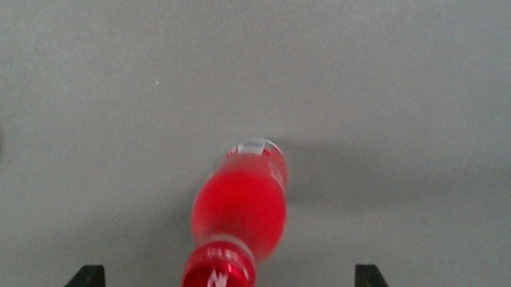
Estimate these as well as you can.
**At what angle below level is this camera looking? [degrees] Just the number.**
80

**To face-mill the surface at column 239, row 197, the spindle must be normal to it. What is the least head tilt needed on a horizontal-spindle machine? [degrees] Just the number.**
26

